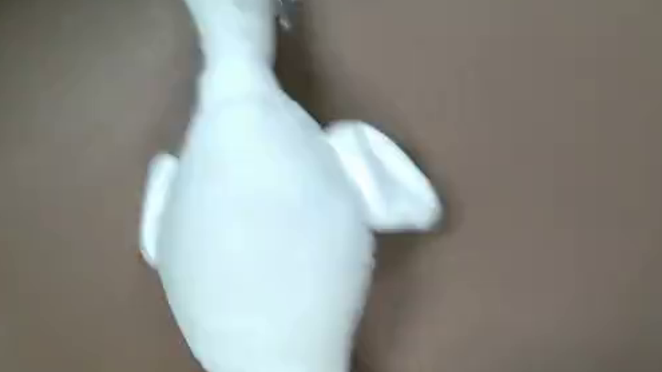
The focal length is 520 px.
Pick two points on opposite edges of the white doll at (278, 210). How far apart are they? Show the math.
Real size ≈ 14.9 cm
Endpoints: (144, 203), (438, 219)
Size in pixels = √((438 − 144)² + (219 − 203)²) = 294 px
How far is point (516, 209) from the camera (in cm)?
29.9
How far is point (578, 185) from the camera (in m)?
0.295
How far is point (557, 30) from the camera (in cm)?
28.8
